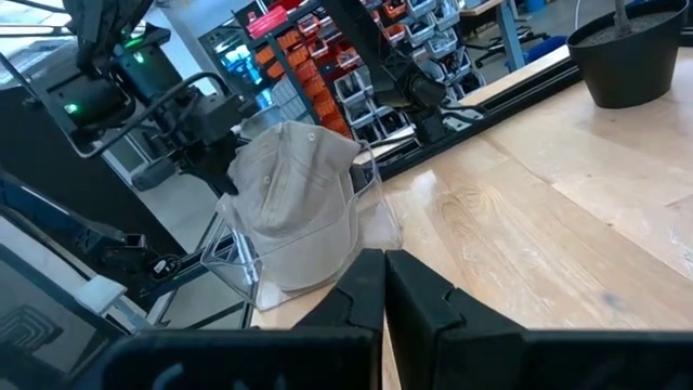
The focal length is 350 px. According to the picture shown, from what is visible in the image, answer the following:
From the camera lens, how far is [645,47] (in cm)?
40.2

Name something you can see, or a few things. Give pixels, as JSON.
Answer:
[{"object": "clear stand", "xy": [243, 260]}]

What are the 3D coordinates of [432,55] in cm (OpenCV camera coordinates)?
(51.0, -84.7, 210.2)

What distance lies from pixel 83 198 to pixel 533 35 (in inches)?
154.36

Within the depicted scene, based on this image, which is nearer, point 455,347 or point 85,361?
point 455,347

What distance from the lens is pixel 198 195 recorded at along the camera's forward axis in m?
3.690

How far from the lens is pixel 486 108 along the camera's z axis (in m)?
0.625

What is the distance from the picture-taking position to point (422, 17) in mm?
2001

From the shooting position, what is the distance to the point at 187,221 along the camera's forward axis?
344.8 cm

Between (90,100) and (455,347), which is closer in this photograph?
(455,347)

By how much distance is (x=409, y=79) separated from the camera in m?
0.547

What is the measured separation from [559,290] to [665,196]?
0.467 ft

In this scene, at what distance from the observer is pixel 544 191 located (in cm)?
41.0

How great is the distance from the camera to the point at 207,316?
2.298 metres

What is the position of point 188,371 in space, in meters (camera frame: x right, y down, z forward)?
(-0.016, 0.018, 0.036)

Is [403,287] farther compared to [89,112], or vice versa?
[89,112]

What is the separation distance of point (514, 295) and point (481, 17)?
2208 millimetres

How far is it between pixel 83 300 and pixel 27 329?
353 millimetres
